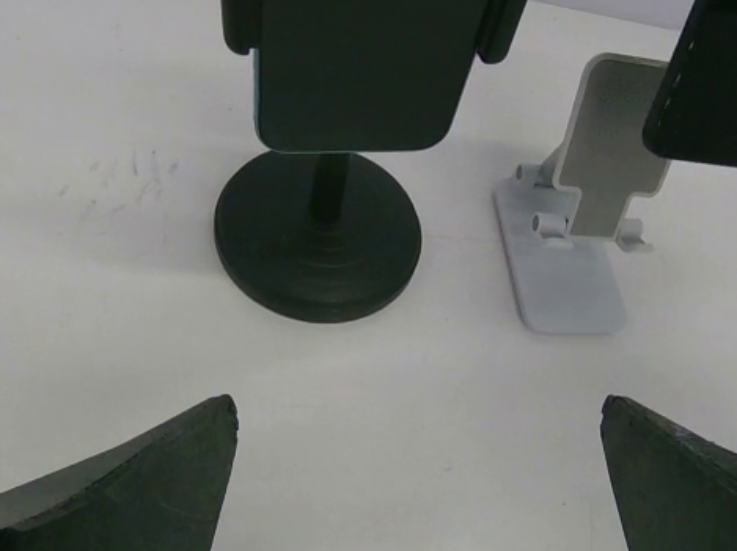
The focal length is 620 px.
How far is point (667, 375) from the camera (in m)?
0.359
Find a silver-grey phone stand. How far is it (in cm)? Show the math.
Position in the image: (566, 239)
Edges: (546, 333), (609, 53)
Size in the image = √((609 - 546)² + (333 - 53)²) = 287 px
Actual size ≈ 14.6 cm
Distance from the camera = focal length × actual size / size in the image = 620 × 14.6 / 287 = 31.5 cm
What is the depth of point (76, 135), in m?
0.333
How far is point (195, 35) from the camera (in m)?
0.391
